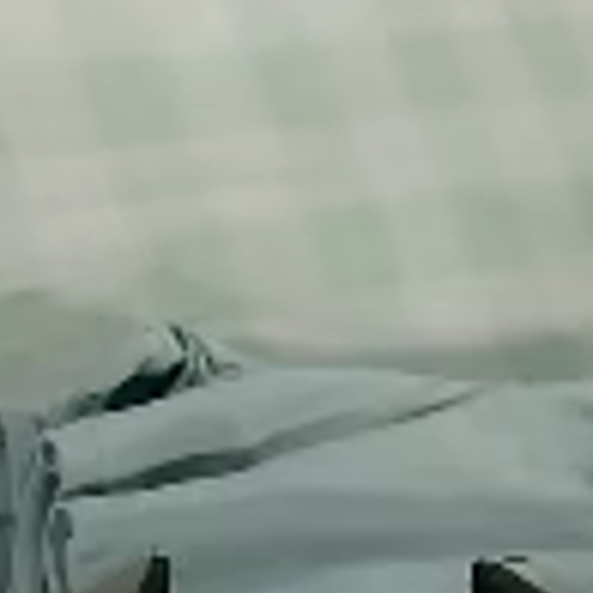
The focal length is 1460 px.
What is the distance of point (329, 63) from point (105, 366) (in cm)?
18.8

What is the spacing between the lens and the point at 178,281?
56.4 centimetres

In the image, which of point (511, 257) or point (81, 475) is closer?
point (81, 475)

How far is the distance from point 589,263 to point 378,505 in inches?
8.31

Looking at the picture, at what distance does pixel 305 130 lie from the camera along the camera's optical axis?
0.621m

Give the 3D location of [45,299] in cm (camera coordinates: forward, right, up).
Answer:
(53.5, -9.2, -0.1)

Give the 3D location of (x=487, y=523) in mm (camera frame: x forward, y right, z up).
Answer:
(535, 71, -84)

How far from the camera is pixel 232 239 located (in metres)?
0.583

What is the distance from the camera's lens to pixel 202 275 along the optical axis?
57.1 cm

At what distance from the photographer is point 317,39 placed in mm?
643

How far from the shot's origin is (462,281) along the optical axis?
632 millimetres

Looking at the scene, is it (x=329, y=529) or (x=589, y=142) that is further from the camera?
(x=589, y=142)

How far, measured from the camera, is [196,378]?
53.5 cm

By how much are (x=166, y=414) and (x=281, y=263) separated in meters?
0.111

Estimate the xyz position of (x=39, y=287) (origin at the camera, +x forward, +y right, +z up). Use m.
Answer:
(0.535, -0.094, 0.003)

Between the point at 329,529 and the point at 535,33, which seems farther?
the point at 535,33

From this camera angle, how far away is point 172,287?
562 mm

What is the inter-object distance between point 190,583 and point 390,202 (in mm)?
218

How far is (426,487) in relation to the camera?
1.724ft

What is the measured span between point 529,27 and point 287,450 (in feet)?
0.944

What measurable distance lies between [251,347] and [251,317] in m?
0.013
